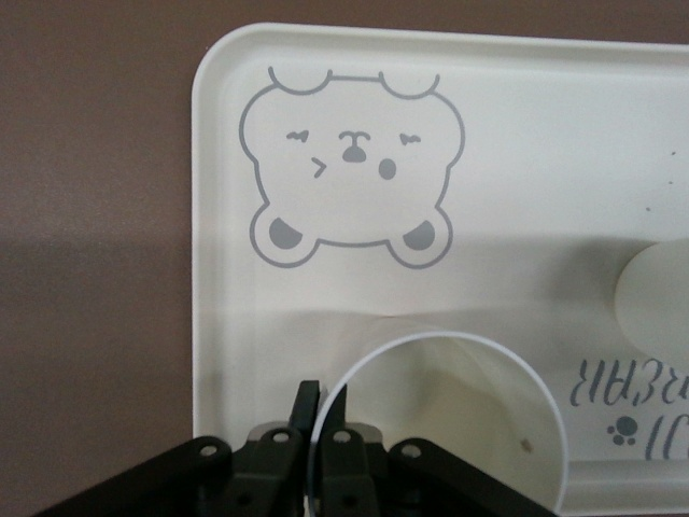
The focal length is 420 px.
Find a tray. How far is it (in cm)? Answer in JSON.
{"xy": [469, 183], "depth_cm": 19.6}
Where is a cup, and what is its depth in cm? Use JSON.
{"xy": [450, 388], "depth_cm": 19.3}
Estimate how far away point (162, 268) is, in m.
0.191
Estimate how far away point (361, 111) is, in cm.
19.1
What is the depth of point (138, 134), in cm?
18.7
